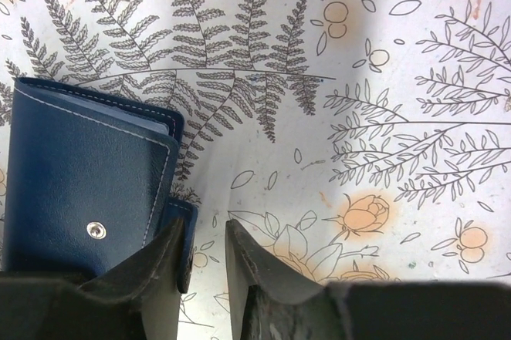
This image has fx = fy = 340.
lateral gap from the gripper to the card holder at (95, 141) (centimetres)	4.4 to the left
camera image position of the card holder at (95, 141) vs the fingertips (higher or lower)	higher
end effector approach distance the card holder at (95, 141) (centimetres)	1.8
